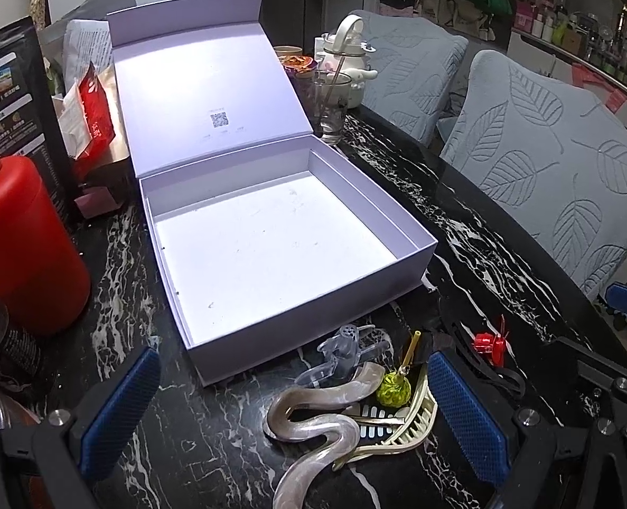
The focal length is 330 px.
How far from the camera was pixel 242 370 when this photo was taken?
0.775ft

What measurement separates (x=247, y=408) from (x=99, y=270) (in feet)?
0.713

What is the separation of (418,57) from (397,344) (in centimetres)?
75.6

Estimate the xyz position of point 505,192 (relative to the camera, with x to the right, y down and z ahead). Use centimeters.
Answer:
(34.1, -10.8, 49.5)

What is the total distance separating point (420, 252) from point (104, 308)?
294 mm

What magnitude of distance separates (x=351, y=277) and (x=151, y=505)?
0.857 ft

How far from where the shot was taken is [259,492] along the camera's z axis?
0.174m

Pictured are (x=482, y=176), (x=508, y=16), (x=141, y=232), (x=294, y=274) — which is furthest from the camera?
(x=508, y=16)

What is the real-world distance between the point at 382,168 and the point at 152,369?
1.402 ft

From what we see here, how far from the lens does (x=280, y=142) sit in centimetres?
37.7

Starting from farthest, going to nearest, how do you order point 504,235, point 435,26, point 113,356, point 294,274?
point 435,26 > point 504,235 > point 294,274 > point 113,356

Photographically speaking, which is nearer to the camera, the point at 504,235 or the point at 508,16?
the point at 504,235

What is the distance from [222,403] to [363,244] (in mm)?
211

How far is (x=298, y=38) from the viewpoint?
2722 millimetres

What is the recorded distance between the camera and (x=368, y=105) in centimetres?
84.4

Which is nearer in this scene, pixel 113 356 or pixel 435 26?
pixel 113 356

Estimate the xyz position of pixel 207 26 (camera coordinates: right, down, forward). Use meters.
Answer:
(-0.147, -0.334, 0.369)

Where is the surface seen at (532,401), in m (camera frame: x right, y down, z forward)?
(0.203, 0.132, 0.224)

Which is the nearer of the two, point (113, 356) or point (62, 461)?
point (62, 461)

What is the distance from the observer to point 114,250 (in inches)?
12.32

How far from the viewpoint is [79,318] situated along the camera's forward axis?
24.9 cm

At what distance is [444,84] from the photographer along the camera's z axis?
0.651 metres

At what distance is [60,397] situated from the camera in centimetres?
19.2
